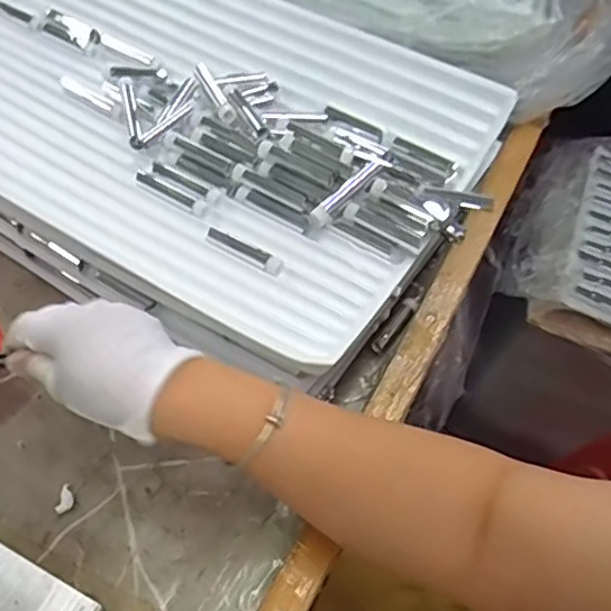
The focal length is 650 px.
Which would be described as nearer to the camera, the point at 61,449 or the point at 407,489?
the point at 407,489

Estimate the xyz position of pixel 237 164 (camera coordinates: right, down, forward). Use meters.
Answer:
(-0.054, -0.109, 0.516)

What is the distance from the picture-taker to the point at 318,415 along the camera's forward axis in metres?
0.38

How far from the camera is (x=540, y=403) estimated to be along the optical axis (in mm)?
1017

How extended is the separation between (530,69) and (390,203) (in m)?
0.30

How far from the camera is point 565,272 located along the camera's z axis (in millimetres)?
902

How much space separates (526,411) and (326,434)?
29.58 inches

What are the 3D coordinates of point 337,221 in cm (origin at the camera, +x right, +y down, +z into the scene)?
(2.3, -6.2, 50.6)

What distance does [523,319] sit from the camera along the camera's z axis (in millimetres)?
914

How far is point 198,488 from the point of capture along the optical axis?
46.2cm

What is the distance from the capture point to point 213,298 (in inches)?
17.28

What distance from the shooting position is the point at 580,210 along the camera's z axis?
0.97 meters

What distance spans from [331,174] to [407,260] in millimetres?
89

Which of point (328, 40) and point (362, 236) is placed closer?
point (362, 236)

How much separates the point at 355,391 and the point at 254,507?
5.09 inches

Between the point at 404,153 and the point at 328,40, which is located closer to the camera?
the point at 404,153

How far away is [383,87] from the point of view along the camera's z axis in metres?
0.59

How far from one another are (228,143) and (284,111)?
76 millimetres

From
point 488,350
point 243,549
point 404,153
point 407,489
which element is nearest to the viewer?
point 407,489

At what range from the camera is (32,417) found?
480 mm

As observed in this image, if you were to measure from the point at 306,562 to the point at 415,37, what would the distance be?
1.681 feet

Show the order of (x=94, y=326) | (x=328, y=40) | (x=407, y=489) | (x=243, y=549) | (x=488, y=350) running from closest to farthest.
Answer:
(x=407, y=489)
(x=94, y=326)
(x=243, y=549)
(x=328, y=40)
(x=488, y=350)

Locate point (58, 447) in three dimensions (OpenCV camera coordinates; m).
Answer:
(-0.189, 0.108, 0.470)
